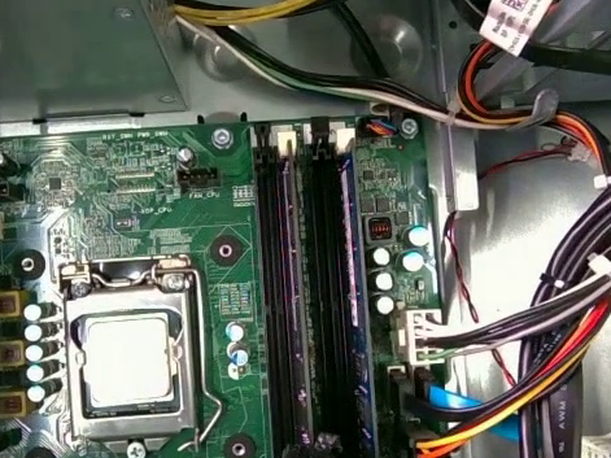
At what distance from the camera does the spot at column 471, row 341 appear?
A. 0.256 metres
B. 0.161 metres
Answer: B
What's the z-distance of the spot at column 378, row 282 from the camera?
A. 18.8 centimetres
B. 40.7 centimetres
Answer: A
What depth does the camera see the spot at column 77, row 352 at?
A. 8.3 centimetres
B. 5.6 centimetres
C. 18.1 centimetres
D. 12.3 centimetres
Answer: C
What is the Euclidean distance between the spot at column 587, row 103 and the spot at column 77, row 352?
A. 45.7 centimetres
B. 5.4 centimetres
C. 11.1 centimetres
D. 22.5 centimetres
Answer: D
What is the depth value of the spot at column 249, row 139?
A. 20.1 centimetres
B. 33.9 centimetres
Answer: A
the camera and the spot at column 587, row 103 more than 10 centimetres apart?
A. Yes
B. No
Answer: A
